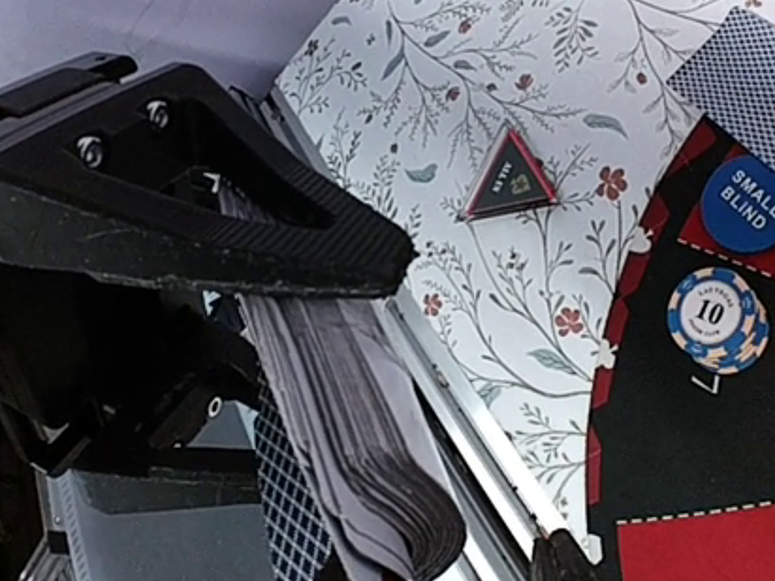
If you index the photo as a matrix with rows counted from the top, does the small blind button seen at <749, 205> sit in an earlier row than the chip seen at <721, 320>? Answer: yes
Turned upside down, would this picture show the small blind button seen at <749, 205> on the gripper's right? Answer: no
